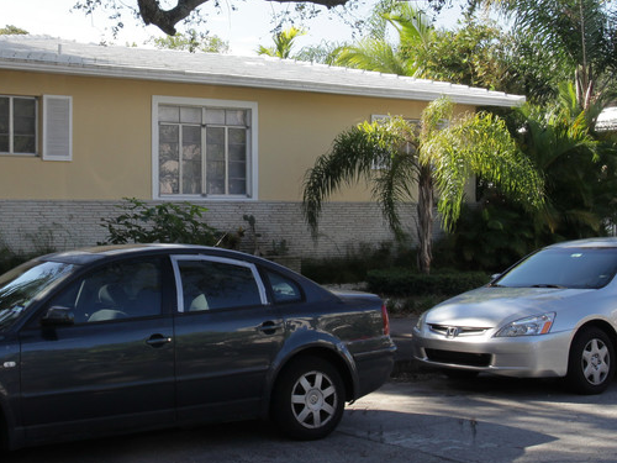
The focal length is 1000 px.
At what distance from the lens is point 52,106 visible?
51.7 feet

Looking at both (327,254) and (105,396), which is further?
(327,254)

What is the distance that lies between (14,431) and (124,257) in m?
1.48

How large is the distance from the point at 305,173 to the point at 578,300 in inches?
361

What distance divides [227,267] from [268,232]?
10055 mm

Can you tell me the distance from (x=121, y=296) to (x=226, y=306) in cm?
81

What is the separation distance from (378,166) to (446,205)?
1.81m

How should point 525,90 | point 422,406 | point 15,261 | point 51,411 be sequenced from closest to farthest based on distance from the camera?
point 51,411
point 422,406
point 15,261
point 525,90

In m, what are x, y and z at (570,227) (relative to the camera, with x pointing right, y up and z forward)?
(4.91, 0.07, 18.87)

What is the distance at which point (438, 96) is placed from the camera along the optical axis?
1902 centimetres

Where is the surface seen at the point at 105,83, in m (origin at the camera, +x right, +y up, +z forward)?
(-3.29, 2.40, 16.21)

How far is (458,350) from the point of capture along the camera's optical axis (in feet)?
31.6

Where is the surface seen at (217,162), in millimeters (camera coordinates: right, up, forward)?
(-1590, 1213, 17571)

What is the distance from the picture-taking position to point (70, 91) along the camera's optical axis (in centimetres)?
1592

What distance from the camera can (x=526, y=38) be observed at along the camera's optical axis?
2504 cm

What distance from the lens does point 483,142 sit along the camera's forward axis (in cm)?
1516

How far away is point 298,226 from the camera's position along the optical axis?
18175 millimetres

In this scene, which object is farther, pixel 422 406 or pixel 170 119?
pixel 170 119

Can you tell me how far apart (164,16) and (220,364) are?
19.6 feet

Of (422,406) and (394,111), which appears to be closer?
(422,406)

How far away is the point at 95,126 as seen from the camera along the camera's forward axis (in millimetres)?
16168

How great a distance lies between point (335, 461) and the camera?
23.6ft

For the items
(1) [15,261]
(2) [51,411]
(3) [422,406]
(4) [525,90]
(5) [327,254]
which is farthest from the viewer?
(4) [525,90]
